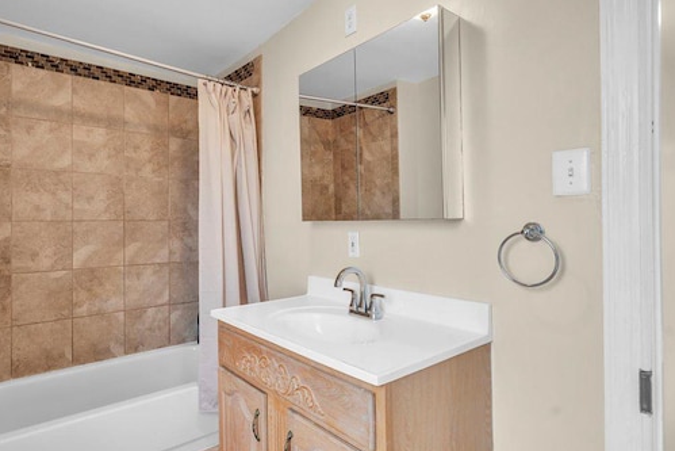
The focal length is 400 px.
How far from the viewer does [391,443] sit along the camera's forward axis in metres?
0.99

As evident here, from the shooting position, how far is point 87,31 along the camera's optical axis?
211 centimetres

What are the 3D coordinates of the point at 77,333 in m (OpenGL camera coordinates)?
(-1.58, -0.65, -2.31)

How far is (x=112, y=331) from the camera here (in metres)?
2.44

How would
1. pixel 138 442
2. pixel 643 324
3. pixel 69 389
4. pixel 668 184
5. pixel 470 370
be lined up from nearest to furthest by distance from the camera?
pixel 643 324, pixel 470 370, pixel 668 184, pixel 138 442, pixel 69 389

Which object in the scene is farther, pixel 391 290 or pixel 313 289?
pixel 313 289

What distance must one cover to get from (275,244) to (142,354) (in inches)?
46.4

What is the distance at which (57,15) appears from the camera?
1.93 meters

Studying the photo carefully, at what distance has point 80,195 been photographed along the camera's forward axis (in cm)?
231

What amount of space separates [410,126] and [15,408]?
8.00ft

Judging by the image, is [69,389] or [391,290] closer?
[391,290]

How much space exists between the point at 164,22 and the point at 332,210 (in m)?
1.36

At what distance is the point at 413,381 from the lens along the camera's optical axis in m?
1.05

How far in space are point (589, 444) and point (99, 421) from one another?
1.84 meters

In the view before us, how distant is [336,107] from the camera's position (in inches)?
70.6

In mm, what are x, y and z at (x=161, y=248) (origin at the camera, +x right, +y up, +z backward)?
(-1197, -154, -2637)

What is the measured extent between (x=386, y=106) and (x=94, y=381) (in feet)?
7.36

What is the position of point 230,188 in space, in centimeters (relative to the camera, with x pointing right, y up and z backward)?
(-61, 21, -222)

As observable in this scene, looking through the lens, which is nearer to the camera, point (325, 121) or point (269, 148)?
point (325, 121)

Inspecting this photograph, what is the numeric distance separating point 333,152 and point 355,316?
2.41ft

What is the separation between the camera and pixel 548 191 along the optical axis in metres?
1.17

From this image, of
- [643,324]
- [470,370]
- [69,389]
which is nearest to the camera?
[643,324]

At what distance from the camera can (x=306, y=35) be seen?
6.51ft
